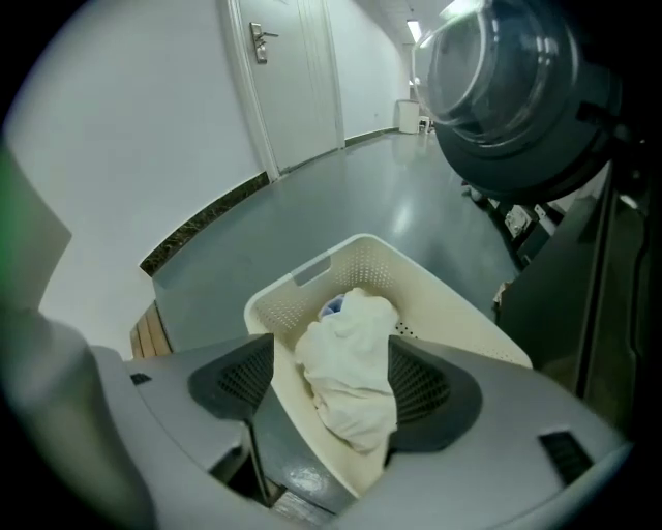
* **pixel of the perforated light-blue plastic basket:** Perforated light-blue plastic basket not visible
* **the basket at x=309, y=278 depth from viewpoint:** 258 millimeters
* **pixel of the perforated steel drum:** Not found
